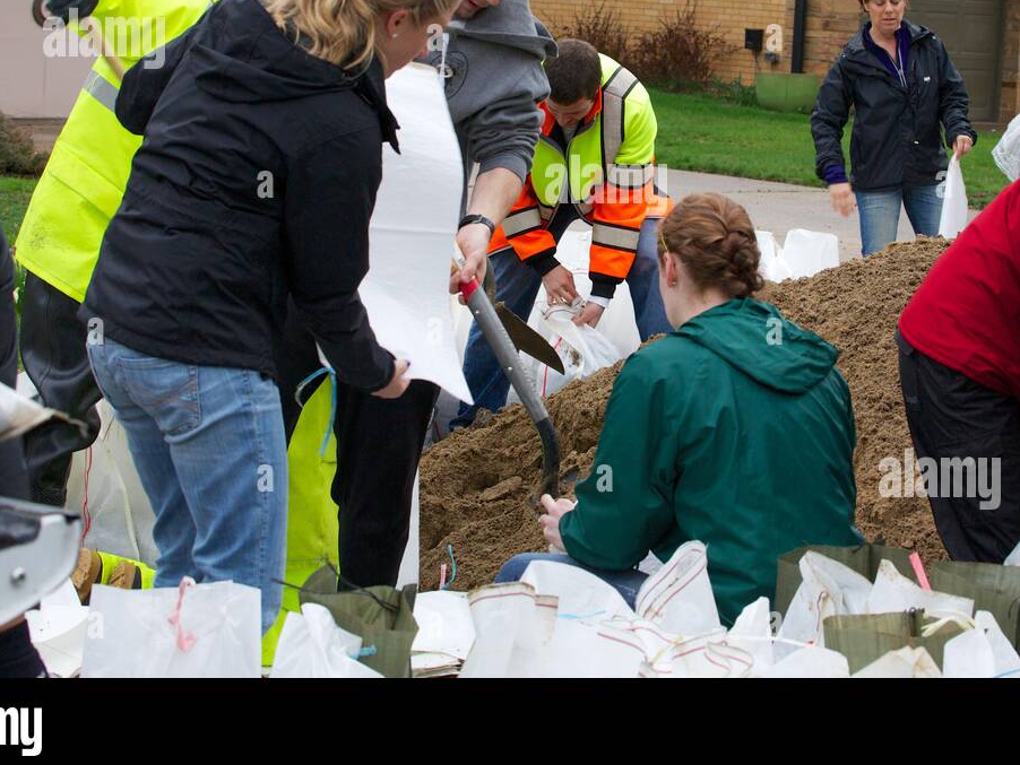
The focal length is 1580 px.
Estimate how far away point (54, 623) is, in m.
3.242
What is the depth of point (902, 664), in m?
2.586
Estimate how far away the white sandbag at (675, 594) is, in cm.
294.1
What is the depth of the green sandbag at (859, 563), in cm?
303.5
